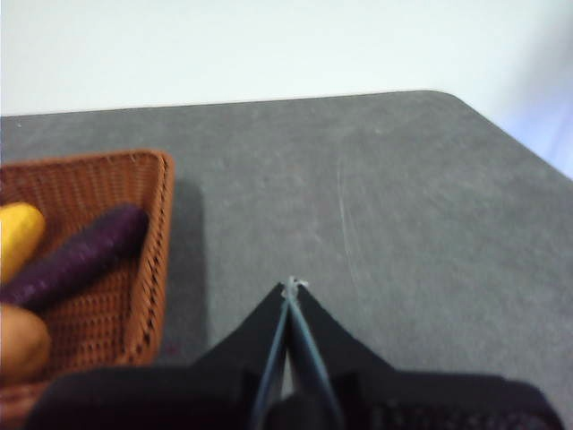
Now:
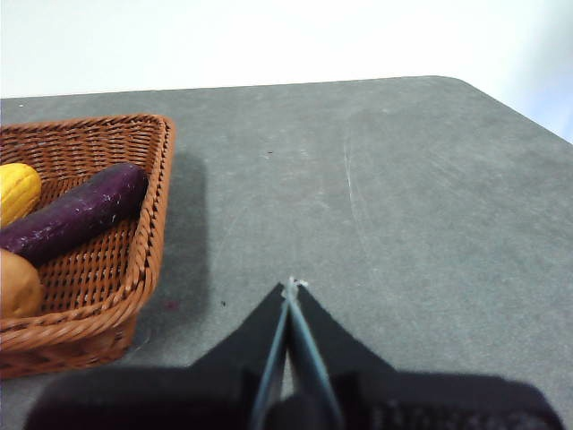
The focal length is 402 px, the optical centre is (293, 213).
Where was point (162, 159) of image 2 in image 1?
[161, 201]
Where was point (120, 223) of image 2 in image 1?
[122, 262]
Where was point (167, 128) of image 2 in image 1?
[166, 166]
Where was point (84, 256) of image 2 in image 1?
[88, 298]
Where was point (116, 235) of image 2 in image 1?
[119, 275]
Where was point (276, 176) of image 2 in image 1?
[271, 205]
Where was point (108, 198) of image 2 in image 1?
[110, 241]
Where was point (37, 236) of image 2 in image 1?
[43, 285]
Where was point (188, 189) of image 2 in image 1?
[186, 221]
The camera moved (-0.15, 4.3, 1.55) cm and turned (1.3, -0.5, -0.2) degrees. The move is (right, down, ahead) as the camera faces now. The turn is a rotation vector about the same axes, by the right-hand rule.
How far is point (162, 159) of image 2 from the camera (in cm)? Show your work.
Match in image 1: (161, 201)
Lens distortion: small
Without the rotation = (161, 201) rotated by (-1.3, 0.5, 0.2) degrees = (165, 210)
Parallax in y = 210 - 159 = 51 px
Pixels from centre = 210 - 213 = -3 px
Depth = (focal length × move down - pixels from centre × move ahead) / parallax = (402 × 4.3 - (-3) × 1.55) / 51 = (1728.6 - (-4.65)) / 51 = 1733.25 / 51 = 34.0 cm
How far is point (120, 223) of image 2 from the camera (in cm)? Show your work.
Match in image 1: (122, 262)
Lens distortion: small
Without the rotation = (122, 262) rotated by (-1.3, 0.5, 0.2) degrees = (125, 270)
Parallax in y = 270 - 223 = 47 px
Pixels from centre = 270 - 213 = 57 px
Depth = (focal length × move down - pixels from centre × move ahead) / parallax = (402 × 4.3 - 57 × 1.55) / 47 = (1728.6 - 88.35) / 47 = 1640.25 / 47 = 34.9 cm
